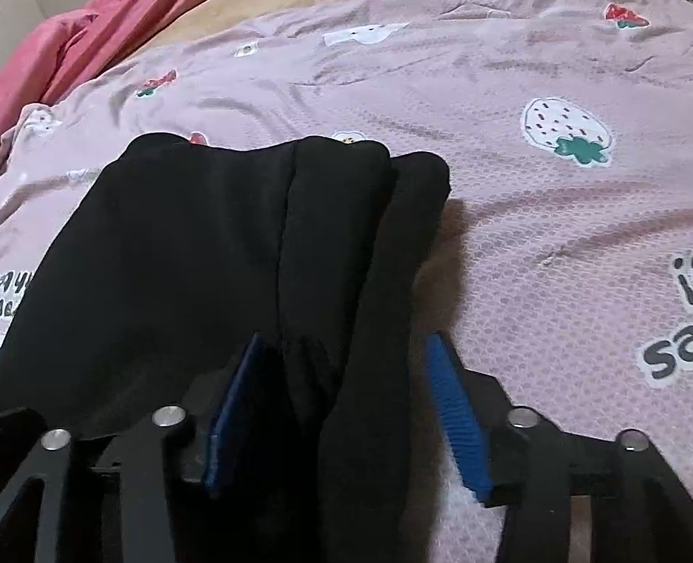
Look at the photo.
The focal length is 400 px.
nearer the camera, pixel x=546, y=74 or pixel x=412, y=37: pixel x=546, y=74
nearer the camera, pixel x=38, y=315 or pixel x=9, y=228: pixel x=38, y=315
nearer the camera, pixel x=290, y=382 or pixel x=103, y=148: pixel x=290, y=382
lens-to-pixel x=653, y=257 distance: 5.7 inches
measured distance pixel x=38, y=315 to pixel x=546, y=74: 14.7 inches
